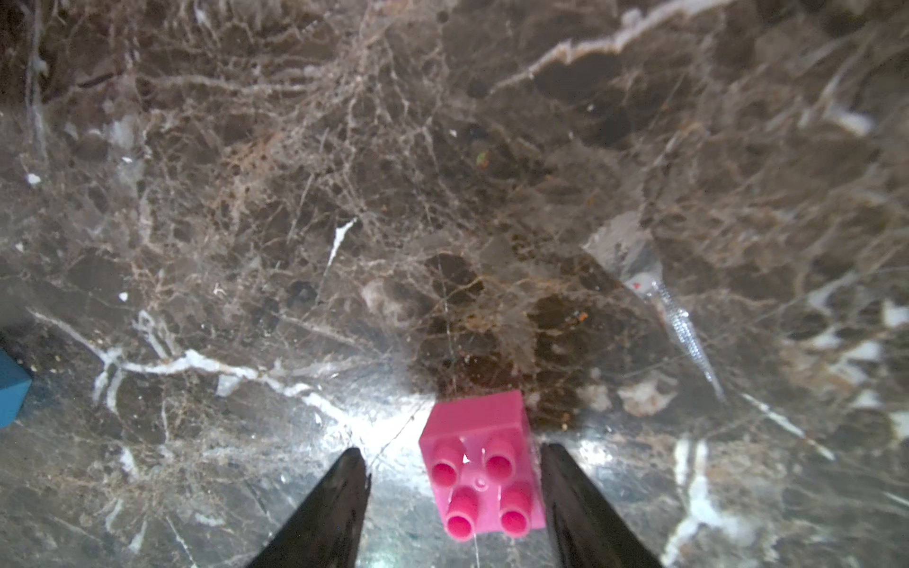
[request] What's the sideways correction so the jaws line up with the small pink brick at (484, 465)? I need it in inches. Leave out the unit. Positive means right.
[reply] +0.3
